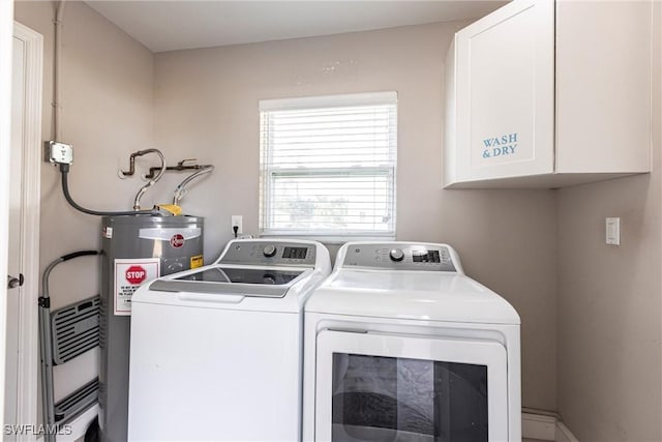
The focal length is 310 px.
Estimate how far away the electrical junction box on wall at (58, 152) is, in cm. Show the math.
Opposite edges: (44, 152), (73, 152)
Actual size: about 14.2 cm
Apparent size = 73 - 44 = 29 px
Distance = focal length * actual size / apparent size = 310 * 14.2 / 29 = 151.8 cm
